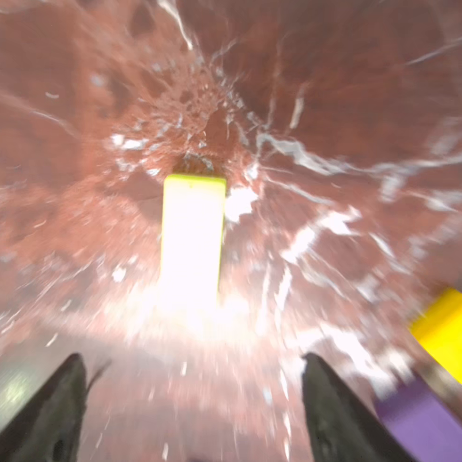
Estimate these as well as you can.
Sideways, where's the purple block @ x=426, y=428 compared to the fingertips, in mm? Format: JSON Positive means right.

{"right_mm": 116}

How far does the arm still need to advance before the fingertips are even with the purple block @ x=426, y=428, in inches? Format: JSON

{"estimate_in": 1.2}

